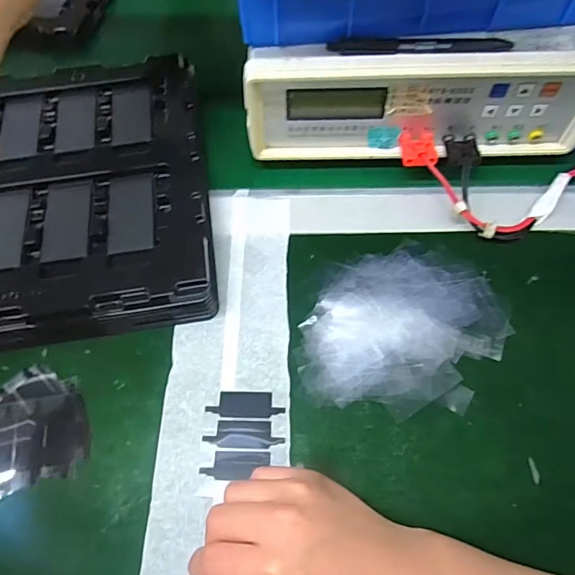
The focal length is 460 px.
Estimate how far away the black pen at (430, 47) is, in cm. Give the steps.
Opposite edges: (326, 45), (513, 45)
True size across the view: about 14.2 cm
Apparent size = 513 - 326 = 187 px
Depth = focal length * true size / apparent size = 460 * 14.2 / 187 = 34.9 cm
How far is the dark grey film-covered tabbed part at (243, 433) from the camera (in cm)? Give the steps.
Opposite edges: (202, 436), (285, 438)
True size across the view: about 5.8 cm
Apparent size = sqrt((285 - 202)^2 + (438 - 436)^2) = 83 px
Depth = focal length * true size / apparent size = 460 * 5.8 / 83 = 32.1 cm
